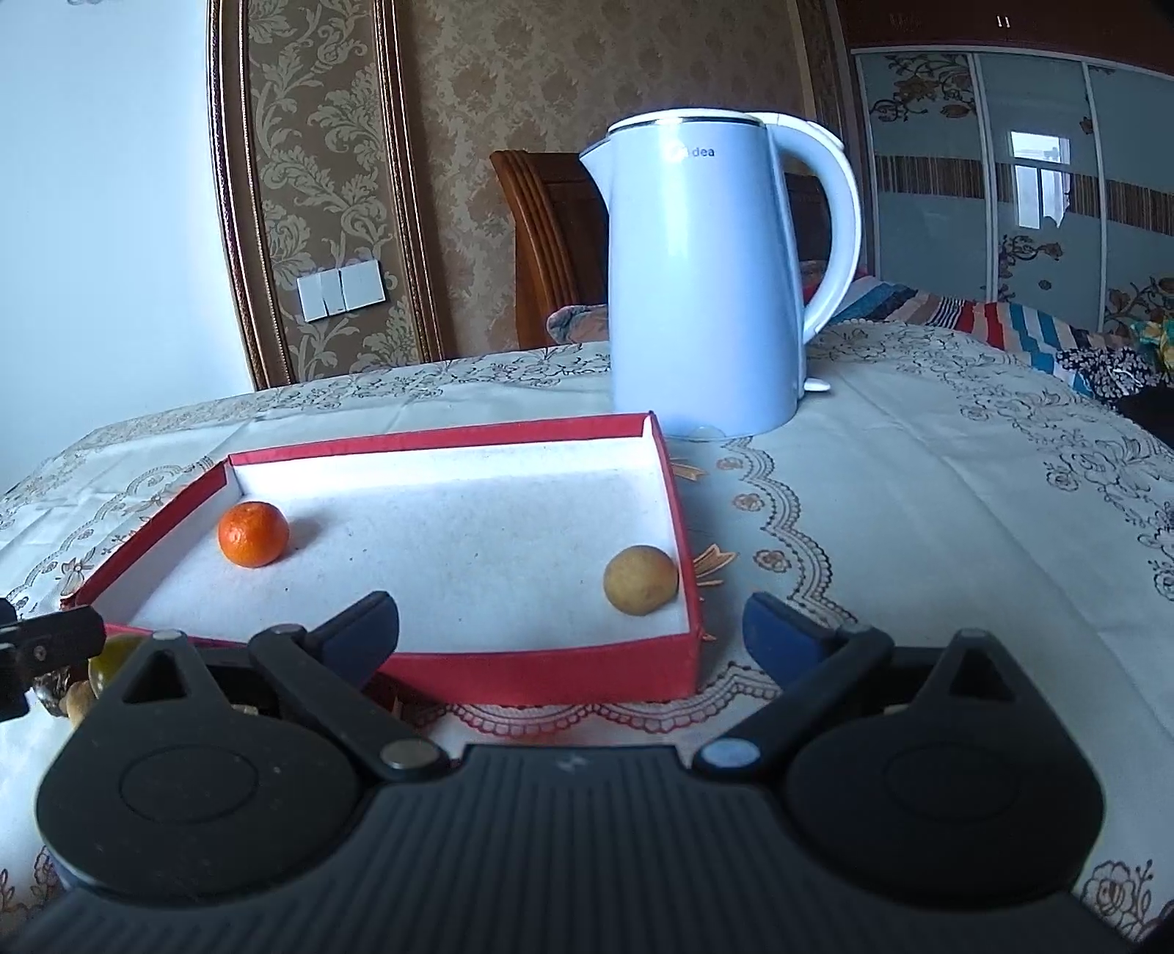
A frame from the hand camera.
For the tan round fruit, is its width over 1.2 centimeters? (Y/N) Answer: Y.
What's the range from the camera to the tan round fruit? Answer: Around 21.0 centimeters.
